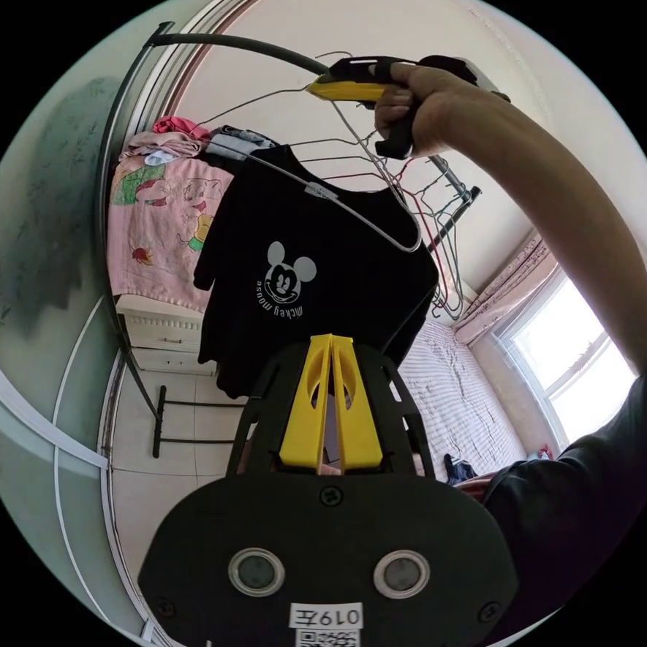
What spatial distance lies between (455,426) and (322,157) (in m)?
1.58

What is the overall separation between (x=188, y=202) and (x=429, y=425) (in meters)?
1.35

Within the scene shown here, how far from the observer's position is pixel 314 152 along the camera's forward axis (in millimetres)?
790

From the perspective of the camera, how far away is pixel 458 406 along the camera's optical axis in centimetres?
109.9

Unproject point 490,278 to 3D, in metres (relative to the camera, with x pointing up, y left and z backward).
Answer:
(0.551, -1.937, -1.895)

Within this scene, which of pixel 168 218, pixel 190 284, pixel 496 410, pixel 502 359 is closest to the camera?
pixel 168 218

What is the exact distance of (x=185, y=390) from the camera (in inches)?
34.57

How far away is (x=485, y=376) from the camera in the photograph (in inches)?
70.48

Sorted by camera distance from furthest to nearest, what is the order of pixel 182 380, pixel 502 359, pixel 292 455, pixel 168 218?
pixel 502 359
pixel 182 380
pixel 168 218
pixel 292 455

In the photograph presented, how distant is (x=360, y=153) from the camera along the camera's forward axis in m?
0.83

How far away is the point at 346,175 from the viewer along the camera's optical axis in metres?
0.91

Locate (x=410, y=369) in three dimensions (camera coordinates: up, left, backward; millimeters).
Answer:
(-260, -502, -1104)

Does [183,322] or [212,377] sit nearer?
[183,322]

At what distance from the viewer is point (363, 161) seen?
871 mm

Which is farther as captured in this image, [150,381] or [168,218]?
[150,381]

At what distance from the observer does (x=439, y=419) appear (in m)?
0.92

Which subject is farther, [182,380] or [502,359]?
[502,359]

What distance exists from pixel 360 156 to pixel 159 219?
0.94 meters

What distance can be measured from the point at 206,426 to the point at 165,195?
0.97m

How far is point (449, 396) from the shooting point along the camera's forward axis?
113.3 cm

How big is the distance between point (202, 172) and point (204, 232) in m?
0.21

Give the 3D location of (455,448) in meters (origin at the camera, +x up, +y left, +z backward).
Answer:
(-0.630, -0.680, -0.802)

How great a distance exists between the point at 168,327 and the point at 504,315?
108.39 inches
